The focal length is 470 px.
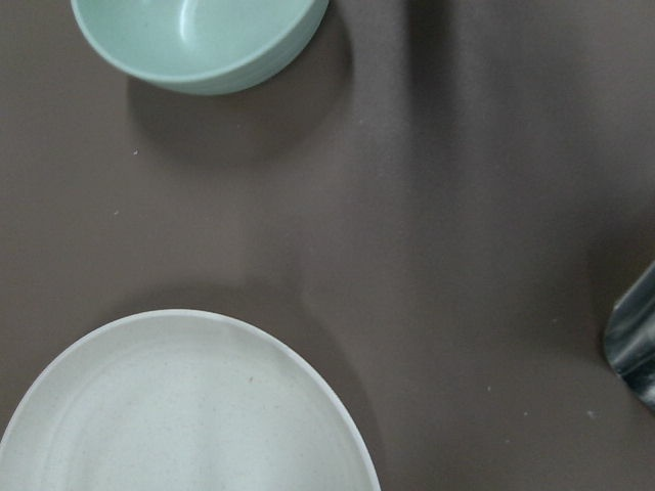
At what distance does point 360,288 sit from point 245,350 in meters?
0.065

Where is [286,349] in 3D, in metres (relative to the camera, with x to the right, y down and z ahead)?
(-0.020, 0.049, 0.222)

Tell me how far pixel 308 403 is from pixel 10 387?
0.179 metres

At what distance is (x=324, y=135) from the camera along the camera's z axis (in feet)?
0.827

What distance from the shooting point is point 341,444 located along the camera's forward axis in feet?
0.718

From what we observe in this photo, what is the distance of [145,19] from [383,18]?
0.129 meters

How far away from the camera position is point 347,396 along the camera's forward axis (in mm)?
233

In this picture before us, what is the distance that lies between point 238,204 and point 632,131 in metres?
0.197

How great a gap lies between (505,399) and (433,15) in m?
0.196

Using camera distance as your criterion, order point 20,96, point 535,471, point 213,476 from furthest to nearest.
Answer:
1. point 20,96
2. point 213,476
3. point 535,471

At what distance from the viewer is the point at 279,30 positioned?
0.847 feet

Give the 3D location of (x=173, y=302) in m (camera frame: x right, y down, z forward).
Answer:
(-0.085, 0.032, 0.258)

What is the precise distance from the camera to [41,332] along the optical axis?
0.893ft

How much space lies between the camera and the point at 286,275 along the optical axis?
9.70 inches

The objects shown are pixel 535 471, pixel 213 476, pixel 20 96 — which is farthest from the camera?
pixel 20 96

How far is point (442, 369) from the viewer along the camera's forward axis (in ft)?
0.736

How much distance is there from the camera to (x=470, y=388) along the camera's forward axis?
0.221 m

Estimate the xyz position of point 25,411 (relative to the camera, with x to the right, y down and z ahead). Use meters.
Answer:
(-0.154, 0.085, 0.239)

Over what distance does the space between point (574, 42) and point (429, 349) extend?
0.167 meters

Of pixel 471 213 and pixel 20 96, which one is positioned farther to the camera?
pixel 20 96

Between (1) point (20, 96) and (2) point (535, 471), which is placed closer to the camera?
(2) point (535, 471)

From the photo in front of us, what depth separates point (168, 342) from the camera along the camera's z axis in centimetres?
24.3
